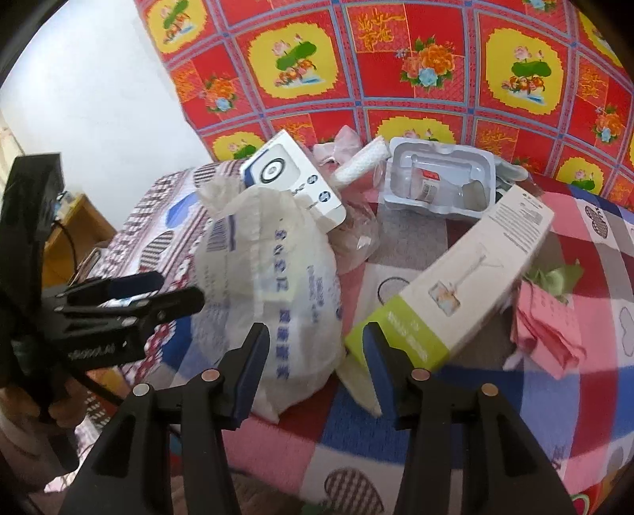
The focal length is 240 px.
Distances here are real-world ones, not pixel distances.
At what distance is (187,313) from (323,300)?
0.292 ft

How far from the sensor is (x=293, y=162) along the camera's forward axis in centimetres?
22.8

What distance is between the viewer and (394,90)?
23.5 cm

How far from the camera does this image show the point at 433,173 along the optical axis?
0.198m

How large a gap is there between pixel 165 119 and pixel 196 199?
0.201 meters

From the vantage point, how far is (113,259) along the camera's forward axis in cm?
34.7

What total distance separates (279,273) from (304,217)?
0.044m

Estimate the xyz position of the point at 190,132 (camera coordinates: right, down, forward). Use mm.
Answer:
(-239, -251, 367)

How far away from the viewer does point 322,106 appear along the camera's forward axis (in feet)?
0.933

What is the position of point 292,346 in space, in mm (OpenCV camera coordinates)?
(-16, 52, 148)

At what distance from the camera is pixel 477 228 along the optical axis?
6.19 inches

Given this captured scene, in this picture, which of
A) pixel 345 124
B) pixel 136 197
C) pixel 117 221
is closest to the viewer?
pixel 345 124

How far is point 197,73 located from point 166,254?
28.3 cm

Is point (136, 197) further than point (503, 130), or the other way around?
point (136, 197)

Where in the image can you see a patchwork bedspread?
(516,403)

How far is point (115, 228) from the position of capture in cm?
96.7

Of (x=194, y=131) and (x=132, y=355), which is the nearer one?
(x=132, y=355)

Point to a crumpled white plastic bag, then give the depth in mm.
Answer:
[274, 277], 167 mm

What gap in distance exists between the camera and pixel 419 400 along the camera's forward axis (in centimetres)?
6.5
